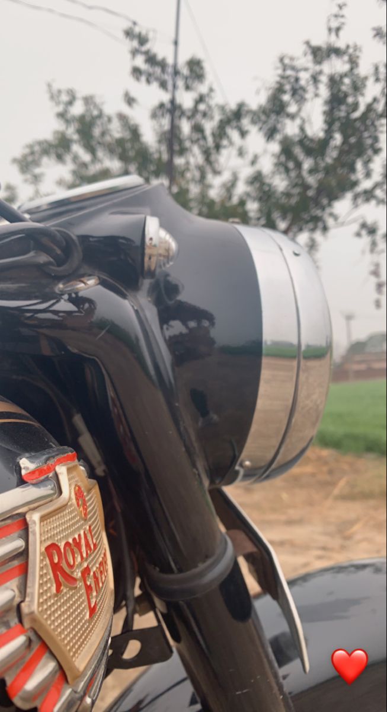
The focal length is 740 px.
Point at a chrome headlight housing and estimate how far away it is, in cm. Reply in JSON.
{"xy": [286, 356], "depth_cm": 54.9}
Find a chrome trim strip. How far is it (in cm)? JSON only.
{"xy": [272, 575], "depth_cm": 58.0}
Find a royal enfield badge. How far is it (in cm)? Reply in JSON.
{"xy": [70, 573], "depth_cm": 41.2}
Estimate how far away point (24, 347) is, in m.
0.489
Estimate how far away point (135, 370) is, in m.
0.503
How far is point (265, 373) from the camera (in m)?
0.543
